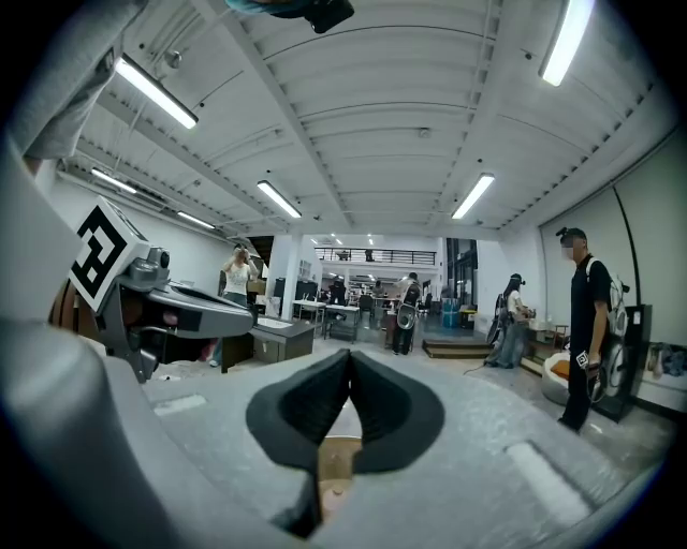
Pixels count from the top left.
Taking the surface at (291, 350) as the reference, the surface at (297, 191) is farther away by 1.7 m.
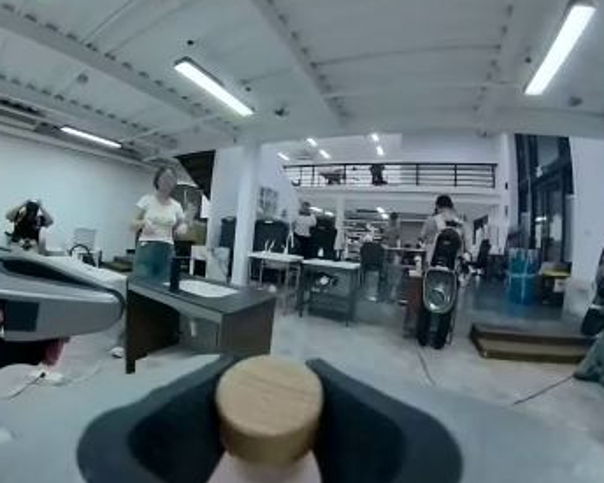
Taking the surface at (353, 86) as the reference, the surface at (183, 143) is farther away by 1.9 m.
